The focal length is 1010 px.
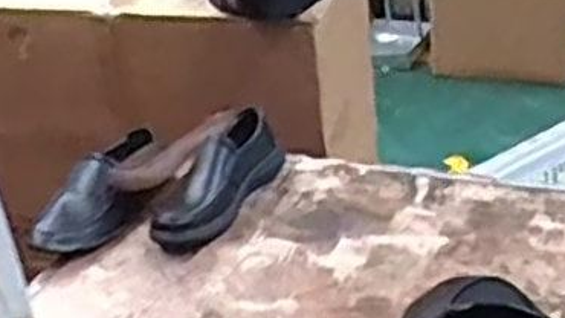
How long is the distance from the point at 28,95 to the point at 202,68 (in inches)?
12.12

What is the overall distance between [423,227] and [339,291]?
164 millimetres

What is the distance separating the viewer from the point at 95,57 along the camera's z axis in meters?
1.60

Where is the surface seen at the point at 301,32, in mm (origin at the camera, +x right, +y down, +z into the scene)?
(29, -192, 1542)

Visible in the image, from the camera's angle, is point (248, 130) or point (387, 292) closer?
point (387, 292)

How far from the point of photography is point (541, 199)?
1328 mm

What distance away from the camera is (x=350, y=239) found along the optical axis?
1311 millimetres

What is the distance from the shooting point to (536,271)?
120.5 centimetres

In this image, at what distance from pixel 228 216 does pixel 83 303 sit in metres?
0.21

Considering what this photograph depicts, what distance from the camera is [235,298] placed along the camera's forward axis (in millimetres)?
1211

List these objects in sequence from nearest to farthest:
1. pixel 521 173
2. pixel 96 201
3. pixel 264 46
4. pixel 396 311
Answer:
pixel 396 311 → pixel 96 201 → pixel 264 46 → pixel 521 173

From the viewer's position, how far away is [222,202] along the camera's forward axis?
1.32 metres

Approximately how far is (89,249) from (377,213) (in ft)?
1.24

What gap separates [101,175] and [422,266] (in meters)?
0.45

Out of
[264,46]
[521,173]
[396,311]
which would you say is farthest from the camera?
[521,173]

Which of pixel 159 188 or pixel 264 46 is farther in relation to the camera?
pixel 264 46

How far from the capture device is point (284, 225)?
134.4 cm

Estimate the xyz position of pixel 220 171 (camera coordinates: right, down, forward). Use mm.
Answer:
(-81, 17, 1343)

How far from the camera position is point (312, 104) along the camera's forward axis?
1.58 m

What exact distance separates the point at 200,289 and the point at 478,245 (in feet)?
1.17

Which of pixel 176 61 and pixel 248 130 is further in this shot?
pixel 176 61

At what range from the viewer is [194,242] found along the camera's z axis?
4.242 feet

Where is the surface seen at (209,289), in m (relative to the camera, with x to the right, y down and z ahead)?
(-0.087, 0.158, 1.238)
